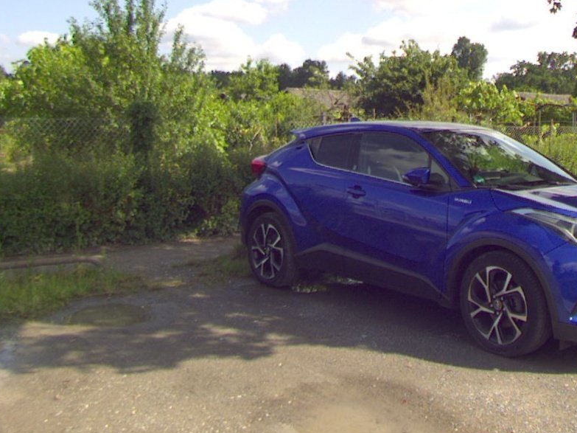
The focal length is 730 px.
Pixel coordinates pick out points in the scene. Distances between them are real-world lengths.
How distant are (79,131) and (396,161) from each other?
889 centimetres

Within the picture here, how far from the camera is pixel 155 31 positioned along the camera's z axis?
14.4 m

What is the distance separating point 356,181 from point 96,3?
8.42 m

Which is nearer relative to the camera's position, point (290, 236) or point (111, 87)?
point (290, 236)

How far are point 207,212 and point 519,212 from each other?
5.62m

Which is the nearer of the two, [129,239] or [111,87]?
[129,239]

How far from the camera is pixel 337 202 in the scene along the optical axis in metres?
6.12

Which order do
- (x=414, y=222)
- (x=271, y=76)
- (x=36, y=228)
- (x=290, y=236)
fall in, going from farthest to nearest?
1. (x=271, y=76)
2. (x=36, y=228)
3. (x=290, y=236)
4. (x=414, y=222)

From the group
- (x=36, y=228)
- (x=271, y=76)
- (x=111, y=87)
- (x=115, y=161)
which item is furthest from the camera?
(x=271, y=76)

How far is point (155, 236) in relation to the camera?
30.8 ft

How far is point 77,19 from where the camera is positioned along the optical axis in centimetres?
1329

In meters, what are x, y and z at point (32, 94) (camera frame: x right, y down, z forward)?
(-4.80, -2.22, 13.96)

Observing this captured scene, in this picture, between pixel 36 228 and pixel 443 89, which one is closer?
pixel 36 228

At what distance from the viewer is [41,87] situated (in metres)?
14.3

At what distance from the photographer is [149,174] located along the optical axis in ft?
31.7

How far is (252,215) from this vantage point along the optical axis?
7.19 m

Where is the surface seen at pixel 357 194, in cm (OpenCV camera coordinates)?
(56, -17, 590)

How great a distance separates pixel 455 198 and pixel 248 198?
2.50 m

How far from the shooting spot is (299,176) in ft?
21.6

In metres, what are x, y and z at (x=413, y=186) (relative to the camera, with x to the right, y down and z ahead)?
(0.95, -0.21, 5.52)

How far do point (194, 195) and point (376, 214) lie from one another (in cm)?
452

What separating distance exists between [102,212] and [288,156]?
3130mm

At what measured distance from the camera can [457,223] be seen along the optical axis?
514cm
